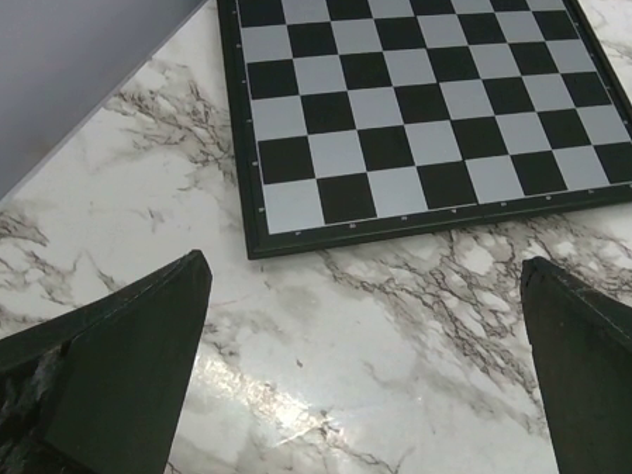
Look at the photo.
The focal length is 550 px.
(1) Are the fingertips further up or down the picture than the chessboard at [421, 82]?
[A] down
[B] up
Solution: [A] down
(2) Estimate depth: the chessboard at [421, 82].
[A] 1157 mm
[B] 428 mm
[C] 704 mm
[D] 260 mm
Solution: [B] 428 mm
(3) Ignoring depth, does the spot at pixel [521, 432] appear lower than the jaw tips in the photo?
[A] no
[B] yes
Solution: [B] yes
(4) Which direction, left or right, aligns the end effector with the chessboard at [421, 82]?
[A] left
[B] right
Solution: [B] right
